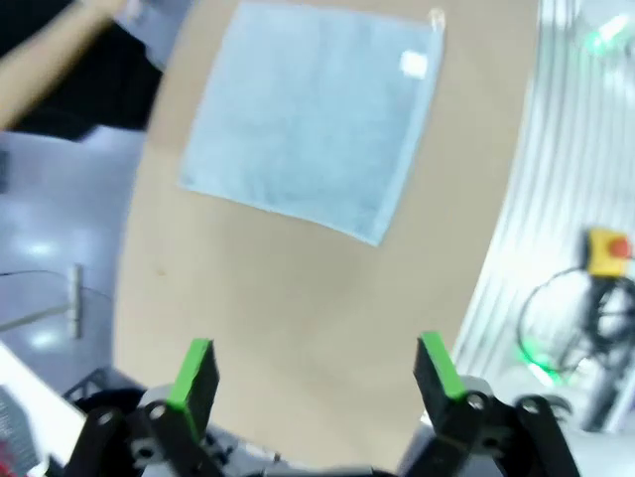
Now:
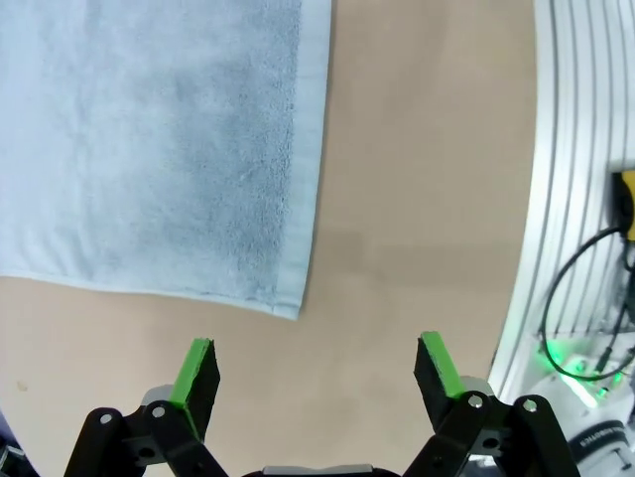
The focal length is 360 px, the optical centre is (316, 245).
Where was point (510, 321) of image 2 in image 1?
[498, 315]
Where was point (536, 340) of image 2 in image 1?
[515, 335]
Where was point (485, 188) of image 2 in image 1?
[477, 202]
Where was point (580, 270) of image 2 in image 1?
[553, 292]
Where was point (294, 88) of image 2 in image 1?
[401, 141]
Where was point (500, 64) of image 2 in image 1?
[495, 147]
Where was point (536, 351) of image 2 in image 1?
[512, 344]
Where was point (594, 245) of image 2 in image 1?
[565, 276]
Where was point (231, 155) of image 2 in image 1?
[367, 163]
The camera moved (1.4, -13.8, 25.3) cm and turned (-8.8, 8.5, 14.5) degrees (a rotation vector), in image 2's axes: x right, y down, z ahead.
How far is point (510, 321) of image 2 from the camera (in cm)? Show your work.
Match in image 1: (498, 315)
Lens distortion: too large to triangulate
Depth ≈ 39.2 cm
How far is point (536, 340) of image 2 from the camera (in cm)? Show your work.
Match in image 1: (515, 335)
Lens distortion: too large to triangulate
Depth ≈ 39.4 cm
